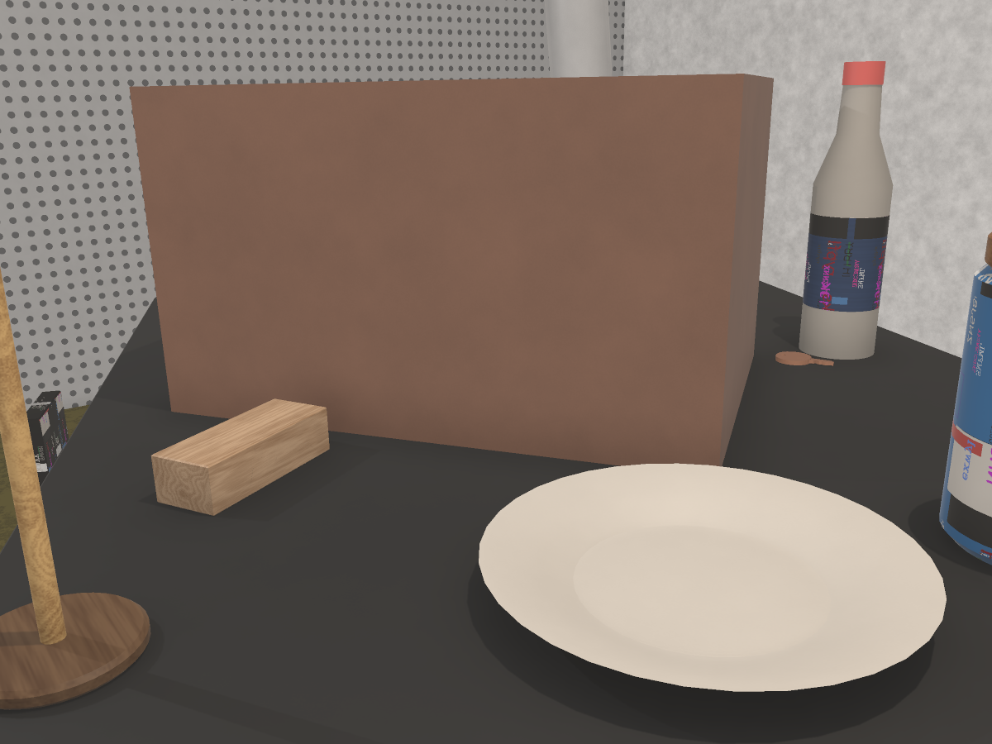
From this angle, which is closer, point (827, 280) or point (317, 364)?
point (317, 364)

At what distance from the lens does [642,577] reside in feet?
1.326

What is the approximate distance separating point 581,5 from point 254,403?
51.3 centimetres

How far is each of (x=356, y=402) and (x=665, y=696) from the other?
1.025 ft

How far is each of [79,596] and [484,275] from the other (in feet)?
0.887

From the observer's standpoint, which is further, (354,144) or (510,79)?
(354,144)

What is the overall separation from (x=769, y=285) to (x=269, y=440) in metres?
0.681

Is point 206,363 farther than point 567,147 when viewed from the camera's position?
Yes

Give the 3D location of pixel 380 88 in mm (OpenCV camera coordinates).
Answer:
(-66, -163, 518)

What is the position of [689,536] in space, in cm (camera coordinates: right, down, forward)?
(9.5, 8.1, 44.0)

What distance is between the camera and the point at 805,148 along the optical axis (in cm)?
385.2

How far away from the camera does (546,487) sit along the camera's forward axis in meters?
0.460

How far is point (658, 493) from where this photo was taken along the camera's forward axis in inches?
18.44

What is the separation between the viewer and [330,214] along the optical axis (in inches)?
21.73

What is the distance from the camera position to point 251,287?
58.6 centimetres

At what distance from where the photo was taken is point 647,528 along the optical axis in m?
0.449

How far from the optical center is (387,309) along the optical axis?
1.829ft
